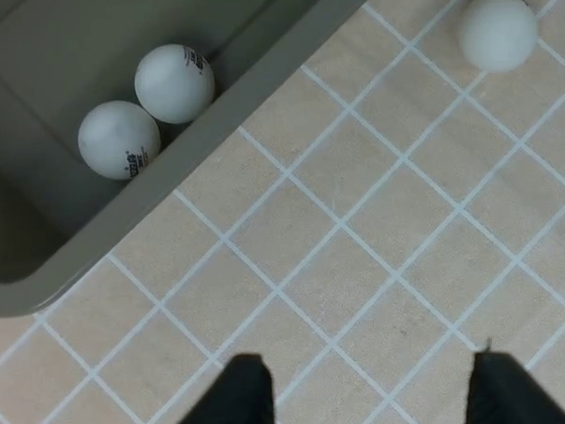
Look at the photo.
Input: Estimate the camera's range to the spot at pixel x=531, y=407. Use millimeters. Answer in JSON.
Output: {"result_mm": 94}
Input: Estimate the camera's range to the spot at pixel x=160, y=196. Use millimeters. Answer in JSON.
Output: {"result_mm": 364}
Input: Estimate the camera's range to the spot at pixel x=185, y=292. Use millimeters. Answer in JSON.
Output: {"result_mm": 447}
